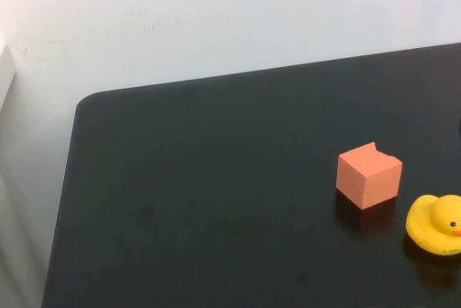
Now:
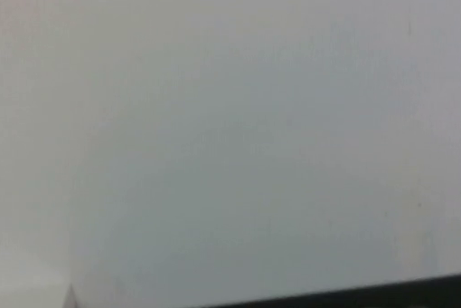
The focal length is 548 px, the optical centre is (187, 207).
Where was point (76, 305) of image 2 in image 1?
[15, 73]
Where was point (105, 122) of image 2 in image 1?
out of view
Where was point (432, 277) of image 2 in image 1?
[428, 48]
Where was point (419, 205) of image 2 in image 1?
out of view
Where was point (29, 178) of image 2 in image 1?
out of view
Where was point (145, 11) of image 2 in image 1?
out of view
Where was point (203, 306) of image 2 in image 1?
[165, 81]
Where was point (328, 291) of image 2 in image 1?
[309, 63]
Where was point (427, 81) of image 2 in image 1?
out of view
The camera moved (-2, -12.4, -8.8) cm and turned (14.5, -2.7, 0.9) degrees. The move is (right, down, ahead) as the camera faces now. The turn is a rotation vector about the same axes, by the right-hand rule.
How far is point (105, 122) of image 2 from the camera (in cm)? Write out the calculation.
Same point in image 1: out of view, so can't triangulate
Estimated depth: about 67.0 cm
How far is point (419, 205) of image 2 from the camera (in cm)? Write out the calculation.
Same point in image 1: out of view, so can't triangulate
Estimated depth: about 73.5 cm
